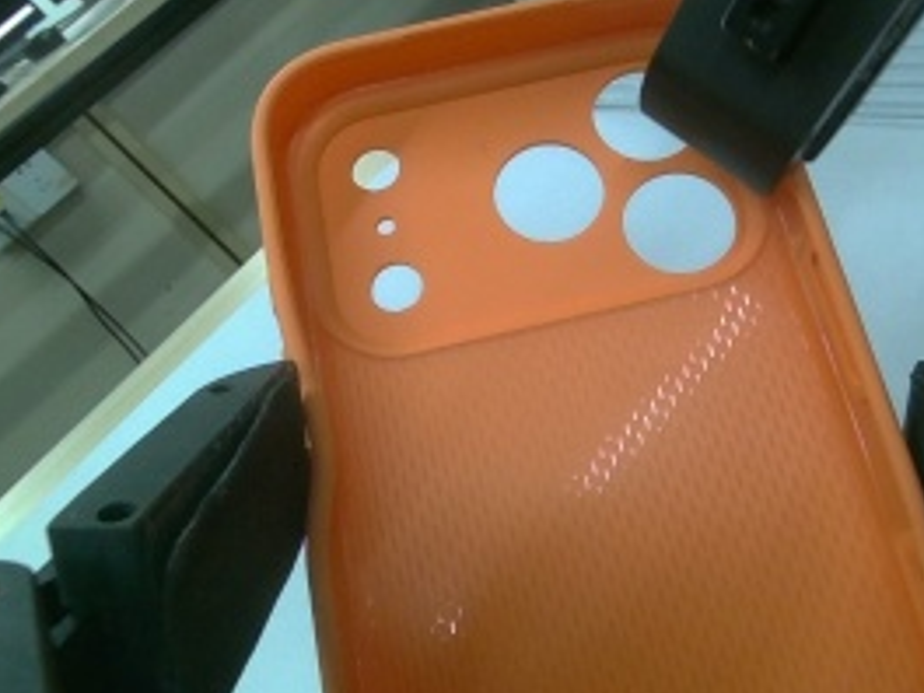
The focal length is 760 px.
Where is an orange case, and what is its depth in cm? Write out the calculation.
Location: (628, 579)
Edge pixels: (317, 446), (875, 371)
Apparent size = √((875 - 317)² + (446 - 371)²) = 563 px
Physical size ≈ 6.7 cm
Depth = focal length × physical size / apparent size = 760 × 6.7 / 563 = 9.0 cm
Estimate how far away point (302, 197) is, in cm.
10.4
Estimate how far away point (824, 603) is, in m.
0.086
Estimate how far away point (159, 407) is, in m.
0.384
